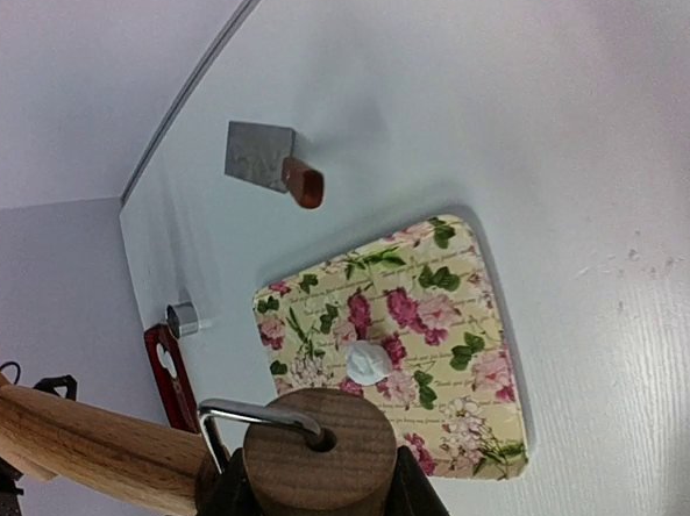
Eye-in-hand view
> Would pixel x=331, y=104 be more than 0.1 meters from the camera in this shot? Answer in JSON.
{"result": true}
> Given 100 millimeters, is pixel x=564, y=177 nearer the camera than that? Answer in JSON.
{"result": false}
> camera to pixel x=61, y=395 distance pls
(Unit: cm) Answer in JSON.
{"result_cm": 43.6}
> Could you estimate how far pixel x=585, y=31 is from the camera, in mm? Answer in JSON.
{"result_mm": 198}
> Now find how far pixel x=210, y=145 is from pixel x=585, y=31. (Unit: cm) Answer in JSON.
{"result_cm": 47.8}
